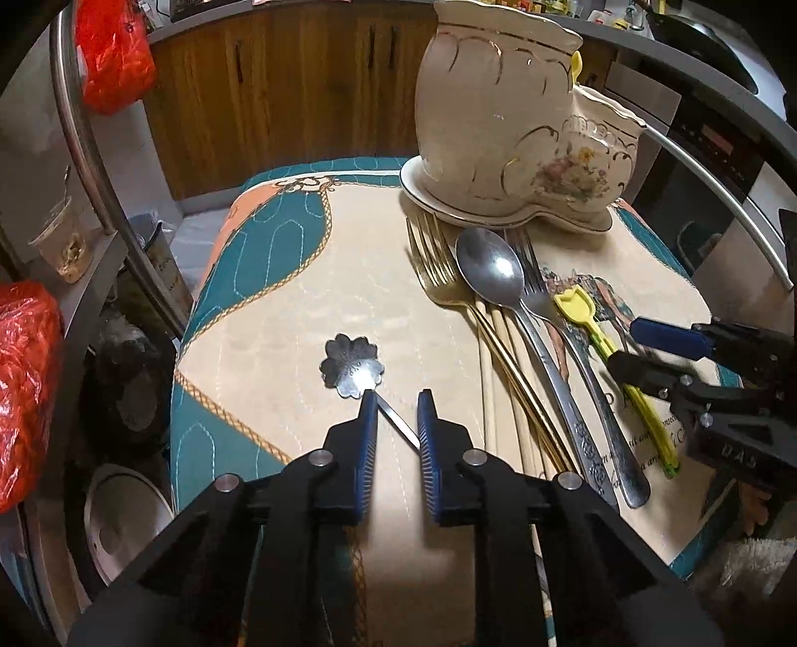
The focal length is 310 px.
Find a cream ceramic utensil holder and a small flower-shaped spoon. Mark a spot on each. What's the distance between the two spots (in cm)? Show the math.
Cream ceramic utensil holder: pixel (503, 115), depth ≈ 11.9 cm
Small flower-shaped spoon: pixel (352, 366), depth ≈ 13.9 cm
Offset across the image ≈ 14.3 cm
Depth offset = 13.9 - 11.9 = 2.0 cm
Straight-line distance = sqrt(offset across the image^2 + depth offset^2) = sqrt(14.3^2 + 2.0^2) = 14.4 cm
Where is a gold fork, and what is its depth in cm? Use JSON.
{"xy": [434, 264], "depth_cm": 17.7}
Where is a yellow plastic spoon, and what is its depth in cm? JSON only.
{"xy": [578, 306], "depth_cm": 16.8}
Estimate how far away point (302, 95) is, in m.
0.73
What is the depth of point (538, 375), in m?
0.14
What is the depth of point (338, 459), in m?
0.08
